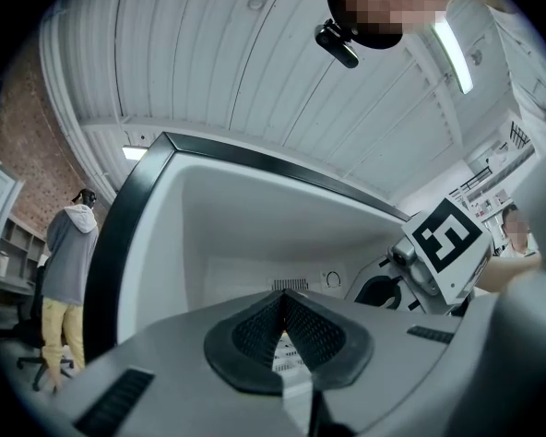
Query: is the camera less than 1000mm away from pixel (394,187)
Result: no
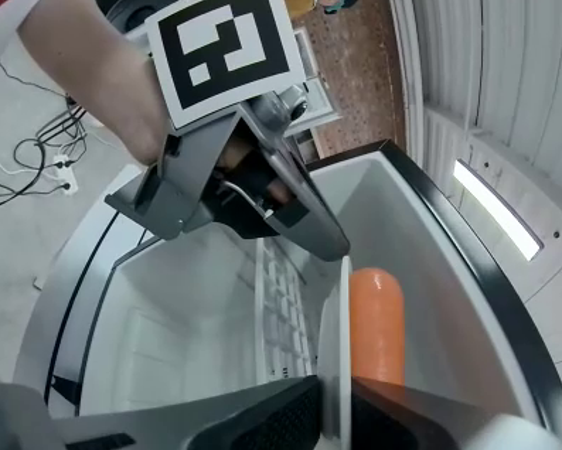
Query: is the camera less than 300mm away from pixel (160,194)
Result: yes
